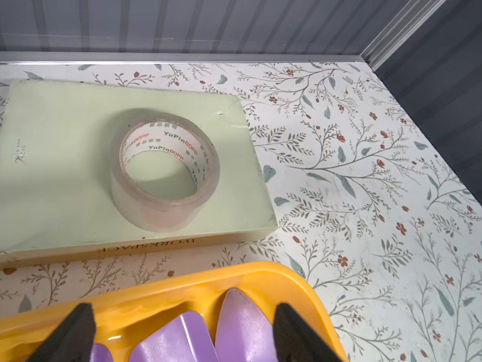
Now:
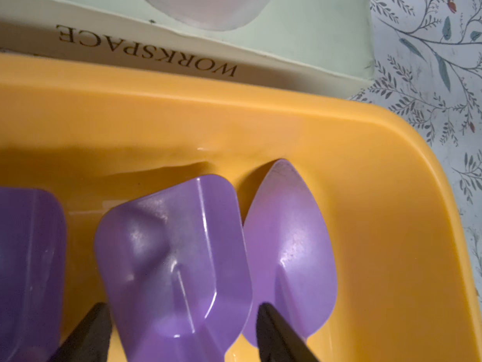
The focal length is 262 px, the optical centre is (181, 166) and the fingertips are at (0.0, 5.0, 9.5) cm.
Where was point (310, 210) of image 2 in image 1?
[259, 317]
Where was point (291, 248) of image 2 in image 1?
[253, 347]
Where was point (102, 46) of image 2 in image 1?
[119, 249]
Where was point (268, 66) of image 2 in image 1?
[211, 235]
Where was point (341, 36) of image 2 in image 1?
[250, 206]
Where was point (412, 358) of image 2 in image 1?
out of view
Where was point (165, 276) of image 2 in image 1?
out of view
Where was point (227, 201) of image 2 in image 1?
[200, 327]
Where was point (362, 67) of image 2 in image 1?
[268, 220]
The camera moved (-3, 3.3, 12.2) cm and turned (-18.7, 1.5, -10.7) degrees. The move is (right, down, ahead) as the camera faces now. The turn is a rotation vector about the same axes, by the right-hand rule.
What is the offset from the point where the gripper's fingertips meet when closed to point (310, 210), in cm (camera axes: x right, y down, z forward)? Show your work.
In image 1: (259, 317)
Lens distortion: small
Without the rotation = (259, 317) rotated by (18.7, -1.5, 10.7) degrees = (224, 227)
Parallax in x = 224 - 310 = -86 px
Pixels from centre = 224 - 181 = 43 px
Depth = (focal length * move right - pixels from centre * move ahead) / parallax = (262 * (-3) - 43 * 12.2) / (-86) = (-786 - 524.6) / (-86) = -1310.6 / (-86) = 15.2 cm
Right of the camera: about 7.5 cm
Down from the camera: about 2.3 cm
From the fingertips = (right, down, depth) - fingertips = (7.5, 2.3, 15.2) - (0.0, 5.0, 9.5) = (7.5, -2.7, 5.7) cm
Between the fingers? no
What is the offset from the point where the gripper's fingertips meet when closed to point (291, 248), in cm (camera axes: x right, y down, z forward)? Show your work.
In image 1: (253, 347)
Lens distortion: small
Without the rotation = (253, 347) rotated by (18.7, -1.5, 10.7) degrees = (213, 248)
Parallax in x = 213 - 291 = -78 px
Pixels from centre = 213 - 181 = 32 px
Depth = (focal length * move right - pixels from centre * move ahead) / parallax = (262 * (-3) - 32 * 12.2) / (-78) = (-786 - 390.4) / (-78) = -1176.4 / (-78) = 15.1 cm
Right of the camera: about 6.3 cm
Down from the camera: about 4.4 cm
From the fingertips = (right, down, depth) - fingertips = (6.3, 4.4, 15.1) - (0.0, 5.0, 9.5) = (6.3, -0.6, 5.6) cm
Between the fingers? no
